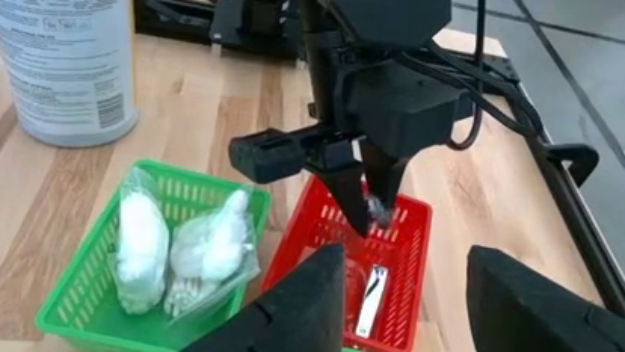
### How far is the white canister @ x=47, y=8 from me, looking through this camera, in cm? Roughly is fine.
About 38 cm

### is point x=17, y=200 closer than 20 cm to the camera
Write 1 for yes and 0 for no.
0

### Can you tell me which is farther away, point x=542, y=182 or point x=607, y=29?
Point x=607, y=29

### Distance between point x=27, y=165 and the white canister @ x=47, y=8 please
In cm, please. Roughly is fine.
About 15 cm

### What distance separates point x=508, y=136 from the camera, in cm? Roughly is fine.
About 64 cm

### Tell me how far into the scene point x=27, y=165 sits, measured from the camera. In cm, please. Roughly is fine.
About 46 cm

